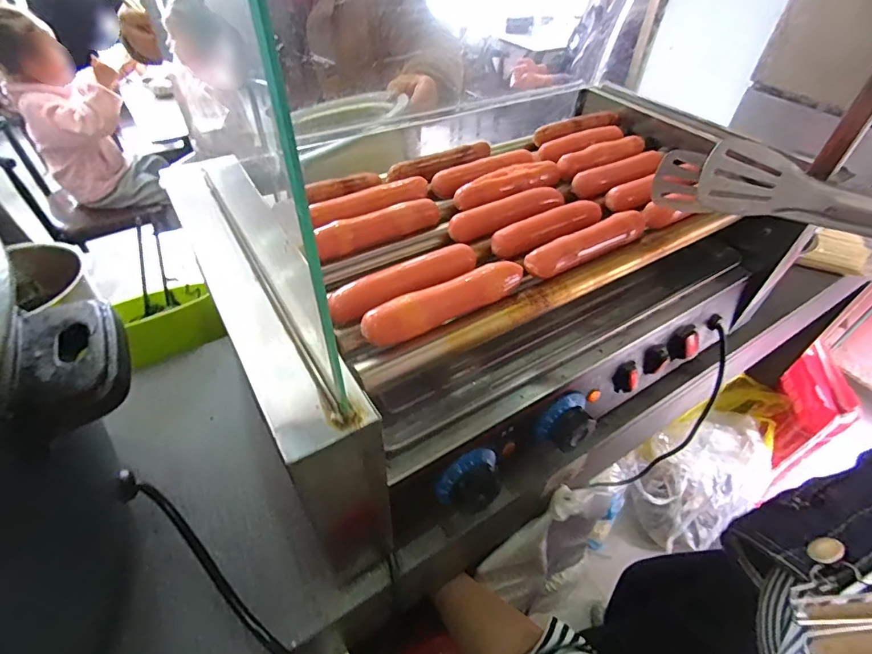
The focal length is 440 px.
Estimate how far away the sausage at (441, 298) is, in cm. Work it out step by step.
Opposite edges: (363, 336), (522, 268)
True size ≈ 12.3 cm
Size in pixels = √((522 - 363)² + (336 - 268)²) = 173 px
Depth = focal length × true size / size in pixels = 440 × 12.3 / 173 = 31.3 cm
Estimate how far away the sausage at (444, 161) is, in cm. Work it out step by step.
Opposite edges: (386, 179), (490, 150)
True size ≈ 11.4 cm
Size in pixels = √((490 - 386)² + (179 - 150)²) = 108 px
Depth = focal length × true size / size in pixels = 440 × 11.4 / 108 = 46.4 cm
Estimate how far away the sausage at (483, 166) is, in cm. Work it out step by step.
Opposite edges: (431, 193), (528, 150)
True size ≈ 11.0 cm
Size in pixels = √((528 - 431)² + (193 - 150)²) = 106 px
Depth = focal length × true size / size in pixels = 440 × 11.0 / 106 = 45.7 cm
